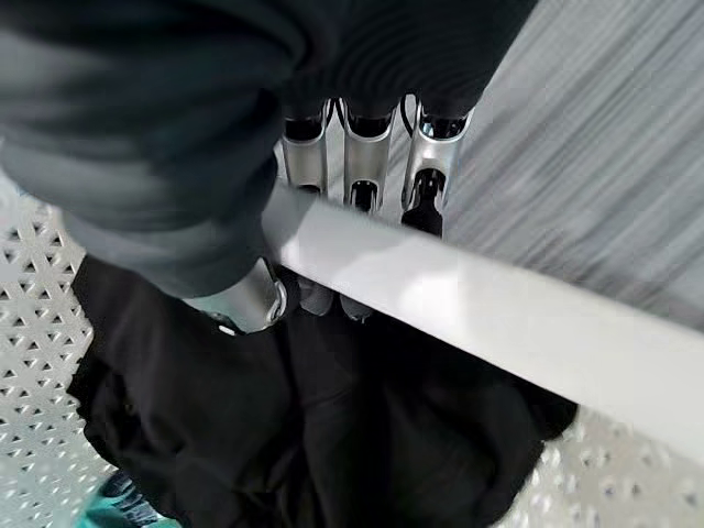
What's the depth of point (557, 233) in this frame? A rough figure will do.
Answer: 545mm
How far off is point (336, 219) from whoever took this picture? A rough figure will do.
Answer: 101mm
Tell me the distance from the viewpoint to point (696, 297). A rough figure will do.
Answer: 461mm
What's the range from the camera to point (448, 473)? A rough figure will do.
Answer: 154mm
